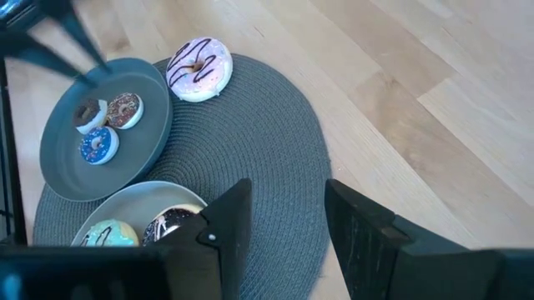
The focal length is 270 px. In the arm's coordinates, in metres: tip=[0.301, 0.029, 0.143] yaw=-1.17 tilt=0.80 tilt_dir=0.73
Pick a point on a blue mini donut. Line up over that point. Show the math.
Blue mini donut: at (98, 146)
Going straight down, the gripper lands at: (333, 231)
Error right in the image ≈ -0.270 m
Error up in the image ≈ 0.107 m
Image right, in the arm's axes = (cos(yaw), sin(yaw)) = (cos(-1.17), sin(-1.17)) = (0.390, -0.921)
Image up, in the arm's axes = (-sin(yaw), cos(yaw)) = (0.921, 0.390)
Move = error right × image right + error up × image up = -0.270 × (0.390, -0.921) + 0.107 × (0.921, 0.390) = (-0.007, 0.290) m
Target = tip + move = (0.301, 0.029) + (-0.007, 0.290) = (0.294, 0.319) m
Length of the move = √((-0.007)² + 0.290²) = 0.290 m
Lined up already (within 0.02 m)? 0.290 ≥ 0.02, so no
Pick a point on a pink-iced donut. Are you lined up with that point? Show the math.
Pink-iced donut: at (198, 67)
Going straight down, the gripper lands at: (333, 231)
Error right in the image ≈ -0.131 m
Error up in the image ≈ 0.183 m
Image right, in the arm's axes = (cos(yaw), sin(yaw)) = (cos(-1.17), sin(-1.17)) = (0.390, -0.921)
Image up, in the arm's axes = (-sin(yaw), cos(yaw)) = (0.921, 0.390)
Move = error right × image right + error up × image up = -0.131 × (0.390, -0.921) + 0.183 × (0.921, 0.390) = (0.117, 0.192) m
Target = tip + move = (0.301, 0.029) + (0.117, 0.192) = (0.418, 0.221) m
Length of the move = √(0.117² + 0.192²) = 0.225 m
Lined up (within 0.02 m)? 0.225 ≥ 0.02, so no
